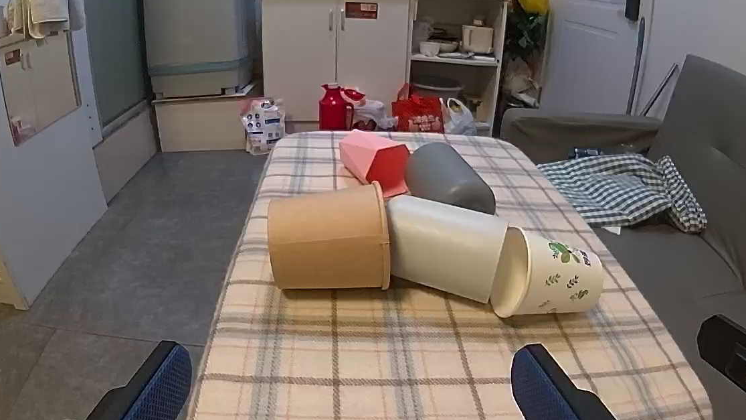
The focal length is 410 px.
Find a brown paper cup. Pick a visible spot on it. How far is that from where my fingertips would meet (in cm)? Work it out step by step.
Where the fingertips would meet: at (349, 339), depth ≈ 13.1 cm
Brown paper cup: at (326, 240), depth ≈ 29.2 cm
Forward = object depth - fingertip depth = 29.2 - 13.1 = 16.1 cm
Right of the fingertips ≈ -1.7 cm
Down from the fingertips ≈ -2.9 cm
Total distance = √(forward² + right² + down²) = √(16.1² + (-1.7)² + (-2.9)²) = 16.4 cm
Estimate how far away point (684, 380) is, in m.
0.237
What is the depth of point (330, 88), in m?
1.609
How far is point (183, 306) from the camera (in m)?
1.012
